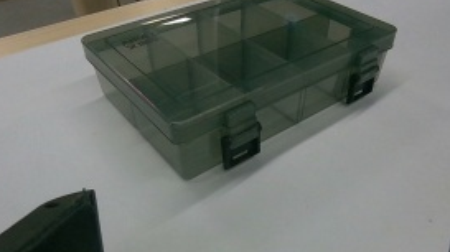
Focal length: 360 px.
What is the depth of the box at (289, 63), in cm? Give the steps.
Actual size ≈ 20.8 cm
Endpoints: (122, 111), (393, 35)
Apparent size = sqrt((393 - 122)^2 + (111 - 35)^2) = 281 px
Depth = focal length * actual size / apparent size = 360 * 20.8 / 281 = 26.6 cm
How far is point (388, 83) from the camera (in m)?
0.309
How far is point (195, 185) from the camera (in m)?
0.220
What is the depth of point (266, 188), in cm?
21.9
